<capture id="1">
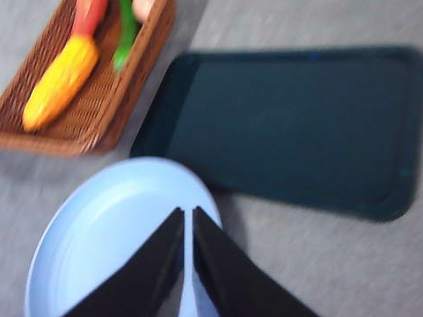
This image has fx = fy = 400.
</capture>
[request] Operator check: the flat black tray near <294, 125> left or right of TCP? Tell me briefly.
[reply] Should be right.
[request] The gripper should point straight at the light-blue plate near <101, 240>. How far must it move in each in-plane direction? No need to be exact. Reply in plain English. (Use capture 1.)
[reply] 0.08 meters to the left and 0.18 meters down in the end effector's frame.
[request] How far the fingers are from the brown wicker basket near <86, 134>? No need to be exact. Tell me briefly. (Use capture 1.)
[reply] 0.29 meters from the fingertips.
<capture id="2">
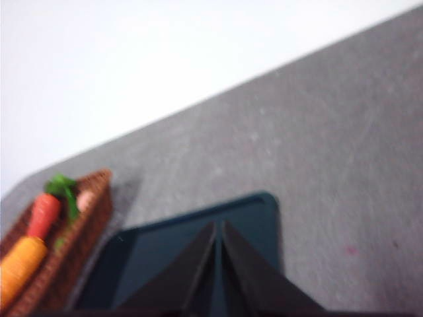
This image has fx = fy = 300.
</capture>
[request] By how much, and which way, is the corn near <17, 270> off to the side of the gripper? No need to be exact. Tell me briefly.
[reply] For the corn near <17, 270>: 0.29 meters to the left.
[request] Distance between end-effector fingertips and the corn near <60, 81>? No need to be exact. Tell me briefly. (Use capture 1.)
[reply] 0.40 meters away.
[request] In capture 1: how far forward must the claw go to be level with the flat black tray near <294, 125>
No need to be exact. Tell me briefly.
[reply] Approximately 0.22 meters.
